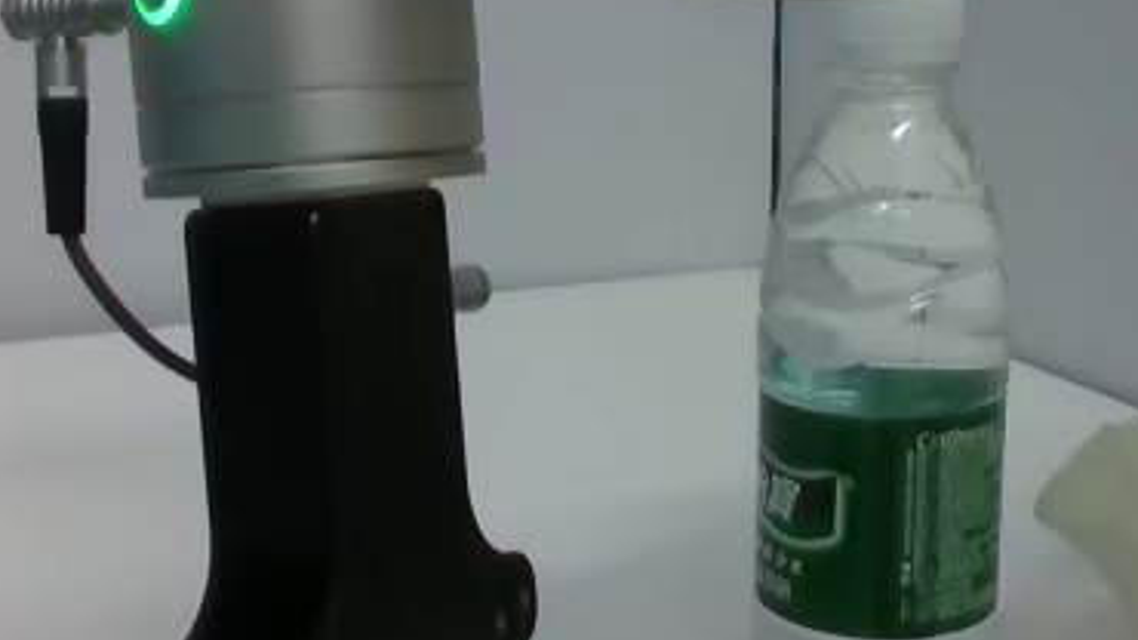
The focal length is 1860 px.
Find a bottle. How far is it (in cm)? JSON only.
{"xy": [881, 278], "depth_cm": 41.6}
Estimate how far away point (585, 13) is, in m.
0.888
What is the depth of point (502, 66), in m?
0.875
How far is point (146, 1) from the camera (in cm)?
27.8
